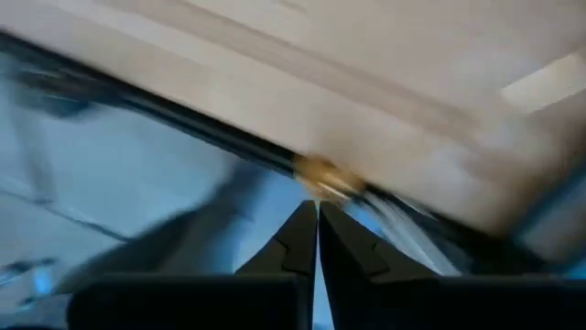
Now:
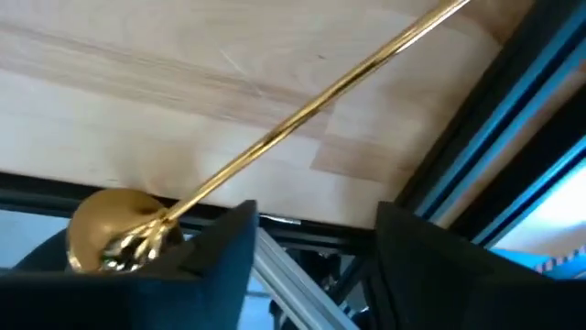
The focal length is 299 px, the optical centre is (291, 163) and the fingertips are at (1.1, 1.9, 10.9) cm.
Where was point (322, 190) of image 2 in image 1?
[457, 184]
